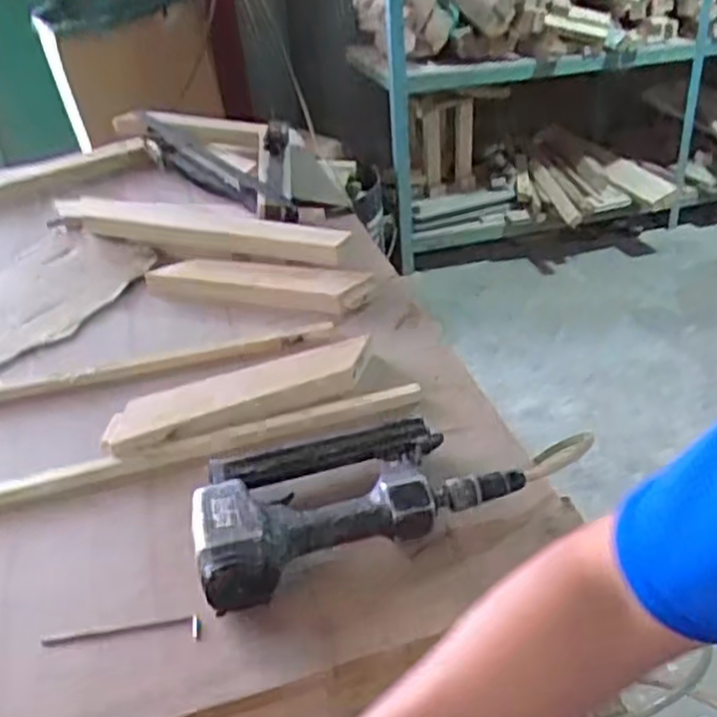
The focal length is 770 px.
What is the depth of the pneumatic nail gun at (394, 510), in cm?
69.0
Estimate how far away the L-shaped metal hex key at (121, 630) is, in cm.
60.7
